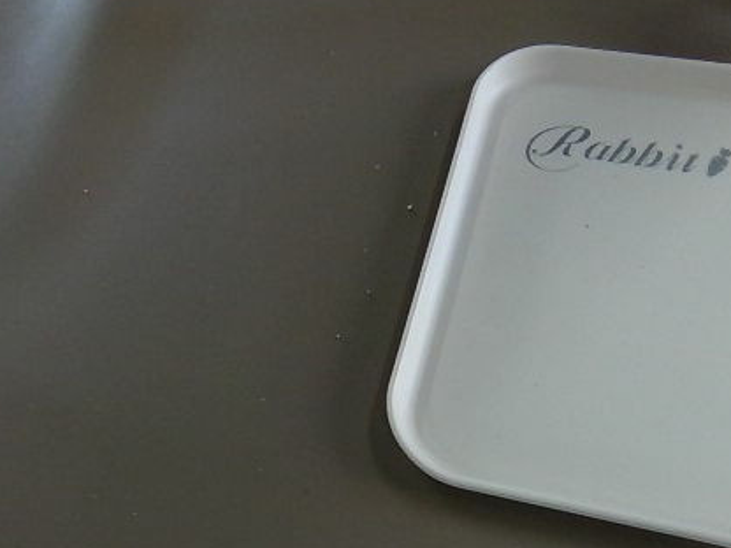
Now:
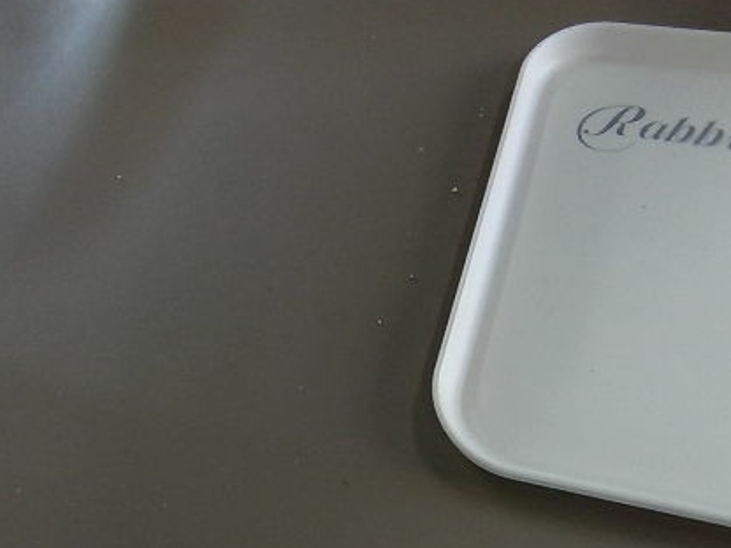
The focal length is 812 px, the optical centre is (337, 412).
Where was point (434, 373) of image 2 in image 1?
[389, 387]
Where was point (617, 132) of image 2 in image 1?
[563, 152]
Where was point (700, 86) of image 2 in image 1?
[642, 109]
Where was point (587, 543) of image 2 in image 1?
[529, 547]
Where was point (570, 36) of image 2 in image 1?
[522, 56]
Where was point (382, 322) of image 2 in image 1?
[340, 336]
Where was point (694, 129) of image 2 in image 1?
[636, 150]
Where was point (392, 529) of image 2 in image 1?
[349, 535]
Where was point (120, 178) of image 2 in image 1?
[87, 191]
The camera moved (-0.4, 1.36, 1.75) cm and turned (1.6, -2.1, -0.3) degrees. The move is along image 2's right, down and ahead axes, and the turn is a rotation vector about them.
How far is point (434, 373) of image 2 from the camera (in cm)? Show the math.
Match in image 1: (389, 387)
Lens distortion: small
Corrected for the turn = (389, 387) rotated by (-1.6, 2.1, 0.3) degrees = (419, 410)
Shift in y = 410 - 373 = 37 px
Pixels from centre = 410 - 412 = -2 px
Depth = (focal length * move down - pixels from centre * move ahead) / shift = (812 * 1.36 - (-2) * 1.75) / 37 = (1104.32 - (-3.5)) / 37 = 1107.82 / 37 = 29.9 cm
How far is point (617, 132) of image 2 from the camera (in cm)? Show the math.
Match in image 1: (563, 152)
Lens distortion: small
Corrected for the turn = (563, 152) rotated by (-1.6, 2.1, 0.3) degrees = (595, 175)
Shift in y = 175 - 132 = 43 px
Pixels from centre = 175 - 412 = -237 px
Depth = (focal length * move down - pixels from centre * move ahead) / shift = (812 * 1.36 - (-237) * 1.75) / 43 = (1104.32 - (-414.75)) / 43 = 1519.07 / 43 = 35.3 cm
